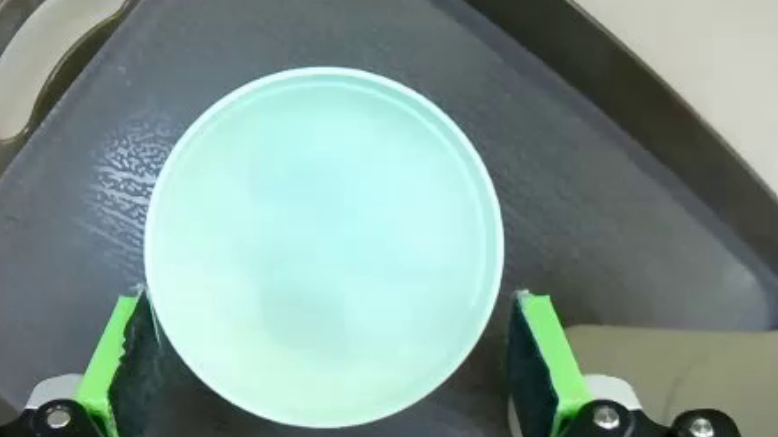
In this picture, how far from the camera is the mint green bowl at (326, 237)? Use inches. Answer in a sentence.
Along the camera's viewing axis, the mint green bowl at (326, 237) is 8.0 inches out.

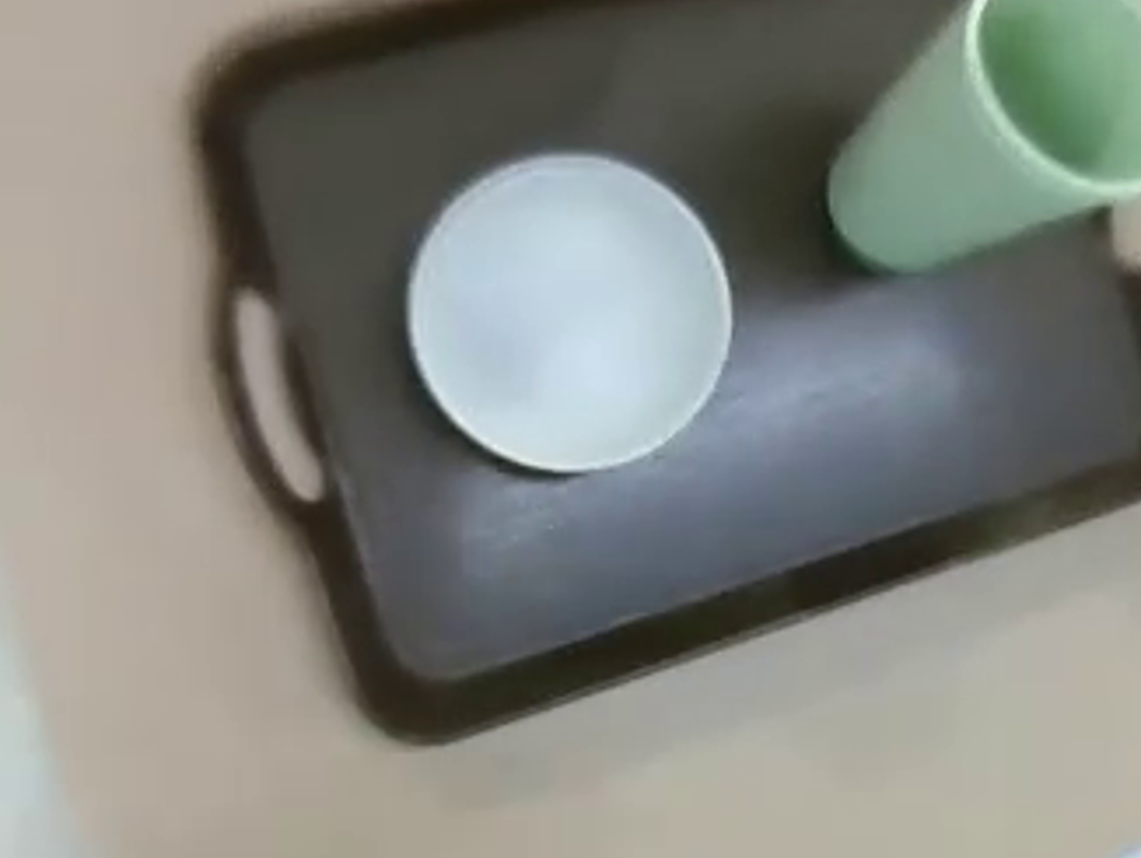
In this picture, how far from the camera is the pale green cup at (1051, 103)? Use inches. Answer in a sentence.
Along the camera's viewing axis, the pale green cup at (1051, 103) is 17.6 inches out.

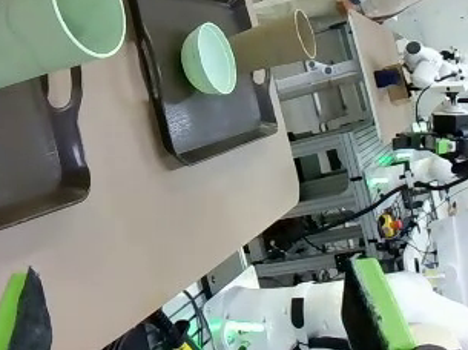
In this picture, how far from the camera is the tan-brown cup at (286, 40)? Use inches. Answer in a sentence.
Along the camera's viewing axis, the tan-brown cup at (286, 40) is 35.2 inches out.

